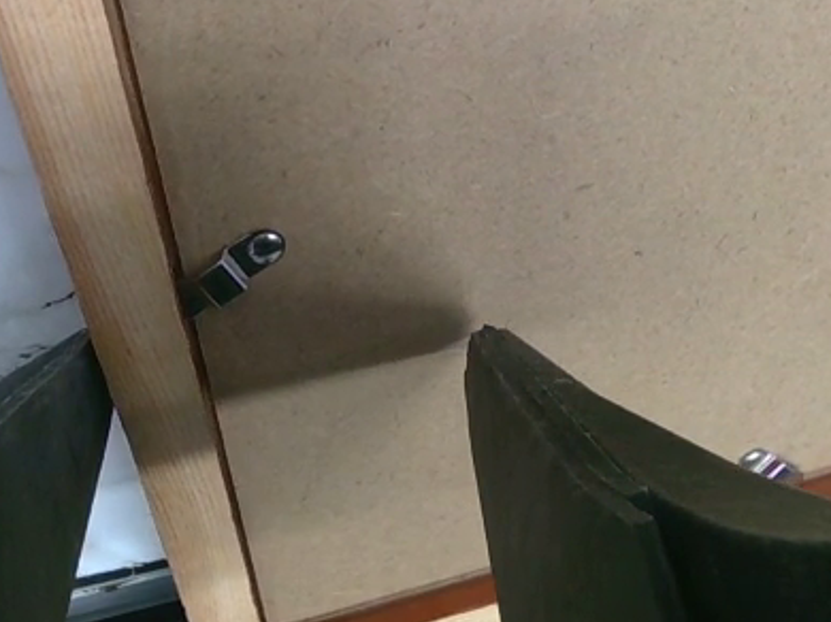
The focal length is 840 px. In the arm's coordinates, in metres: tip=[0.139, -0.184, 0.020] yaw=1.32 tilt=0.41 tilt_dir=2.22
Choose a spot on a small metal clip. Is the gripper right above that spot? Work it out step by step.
Small metal clip: pixel (252, 254)
Going straight down, the gripper lands at: (289, 331)
Error right in the picture ≈ -0.006 m
Error up in the picture ≈ 0.018 m
Picture right, in the arm's axes = (cos(yaw), sin(yaw)) = (cos(1.32), sin(1.32)) = (0.248, 0.969)
Picture up, in the arm's axes = (-sin(yaw), cos(yaw)) = (-0.969, 0.248)
Move = error right · picture right + error up · picture up = -0.006 · (0.248, 0.969) + 0.018 · (-0.969, 0.248) = (-0.019, -0.001) m
New position = tip + move = (0.139, -0.184) + (-0.019, -0.001) = (0.120, -0.185) m
Distance to move = √((-0.019)² + (-0.001)²) = 0.019 m
Lined up (within 0.02 m)? 0.019 < 0.02, so yes
